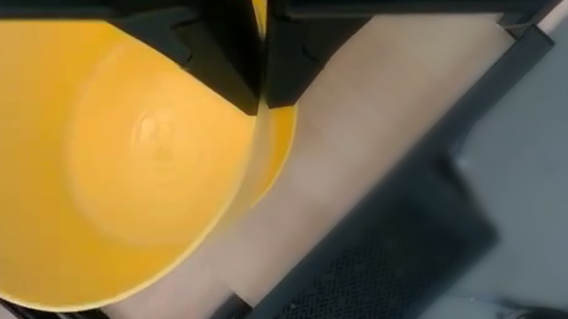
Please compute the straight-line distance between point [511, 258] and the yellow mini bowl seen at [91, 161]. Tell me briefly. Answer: Estimated: 140.0 cm.
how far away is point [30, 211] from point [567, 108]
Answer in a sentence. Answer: That's roughly 132.1 cm.
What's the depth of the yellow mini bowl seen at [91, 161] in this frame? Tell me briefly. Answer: About 16.4 cm from the camera.
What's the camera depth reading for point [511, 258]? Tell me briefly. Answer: Depth: 123.8 cm.
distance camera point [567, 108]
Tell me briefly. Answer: Looks like 108.4 cm.
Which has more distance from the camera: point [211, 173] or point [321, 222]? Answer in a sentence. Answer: That's point [321, 222].
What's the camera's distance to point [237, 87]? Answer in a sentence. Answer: I'd estimate 8.6 cm.
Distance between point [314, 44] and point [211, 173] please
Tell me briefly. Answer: ~8.8 cm
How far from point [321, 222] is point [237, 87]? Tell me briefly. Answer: Roughly 15.0 cm.
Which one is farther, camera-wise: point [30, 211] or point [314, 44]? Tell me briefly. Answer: Point [30, 211].
